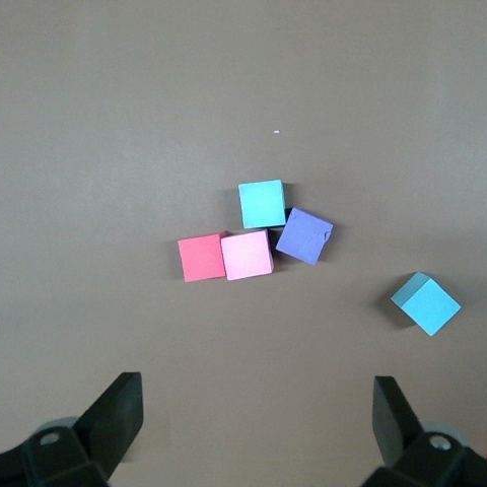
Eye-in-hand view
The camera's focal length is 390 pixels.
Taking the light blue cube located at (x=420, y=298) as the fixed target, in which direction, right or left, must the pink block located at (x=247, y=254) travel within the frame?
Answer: right
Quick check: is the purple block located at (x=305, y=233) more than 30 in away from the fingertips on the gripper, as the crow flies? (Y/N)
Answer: N.
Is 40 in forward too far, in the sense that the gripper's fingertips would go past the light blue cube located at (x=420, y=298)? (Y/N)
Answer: Y.
